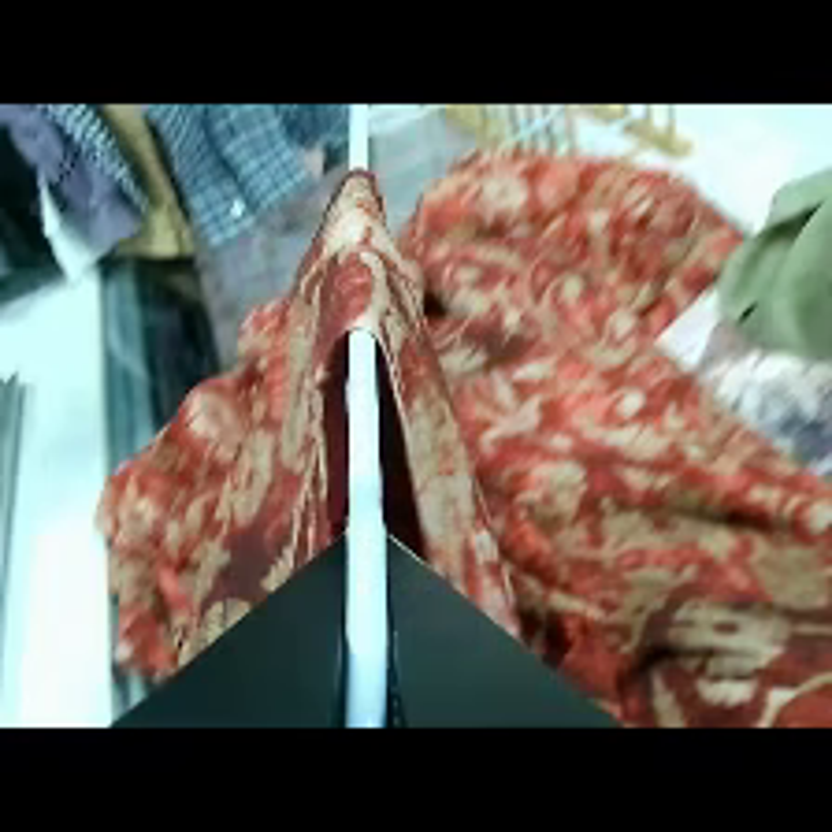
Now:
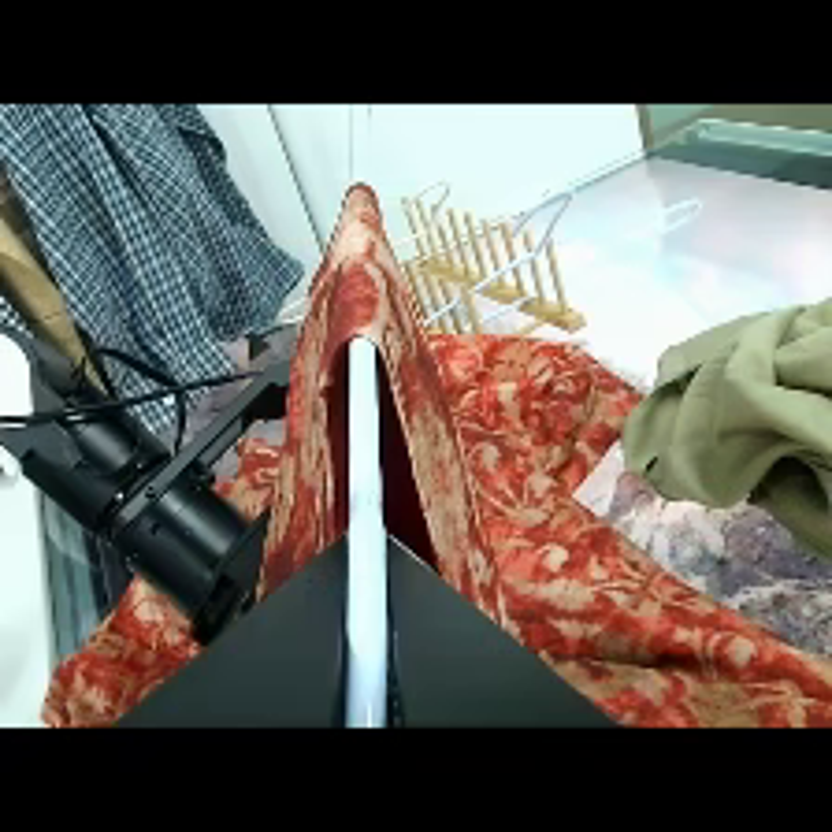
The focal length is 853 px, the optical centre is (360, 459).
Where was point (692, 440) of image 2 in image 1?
[800, 288]
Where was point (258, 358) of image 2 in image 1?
[331, 172]
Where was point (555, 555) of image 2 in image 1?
[630, 400]
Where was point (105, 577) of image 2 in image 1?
[163, 385]
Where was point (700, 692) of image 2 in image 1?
[769, 555]
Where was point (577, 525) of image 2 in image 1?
[658, 372]
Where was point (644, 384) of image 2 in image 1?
[752, 222]
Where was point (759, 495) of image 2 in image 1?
out of view
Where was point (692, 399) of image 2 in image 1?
[806, 240]
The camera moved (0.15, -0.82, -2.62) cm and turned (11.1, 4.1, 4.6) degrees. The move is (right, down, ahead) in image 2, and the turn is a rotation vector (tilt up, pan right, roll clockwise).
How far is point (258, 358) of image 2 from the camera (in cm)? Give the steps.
In image 1: (331, 172)
Lens distortion: small
With the camera's turn undone = (331, 172) rotated by (-11.1, -4.1, -4.6) degrees = (257, 351)
Shift in y = 351 - 358 = -7 px, too small to triangulate
Depth by eye: about 120.4 cm
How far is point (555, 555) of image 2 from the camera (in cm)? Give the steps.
In image 1: (630, 400)
Lens distortion: small
With the camera's turn undone = (630, 400) rotated by (-11.1, -4.1, -4.6) degrees = (566, 547)
Shift in x = 566 - 555 = 11 px
Pixels from centre = 566 - 360 = 206 px
Depth = (focal length * move right - pixels from centre * move ahead) / shift = (853 * 0.15 - 206 * (-2.62)) / 11 = (127.95 - (-539.72)) / 11 = 667.67 / 11 = 60.7 cm
